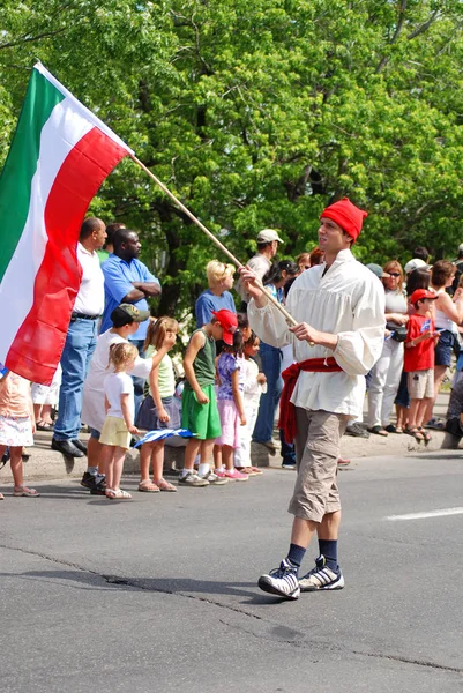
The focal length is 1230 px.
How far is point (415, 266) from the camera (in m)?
14.578
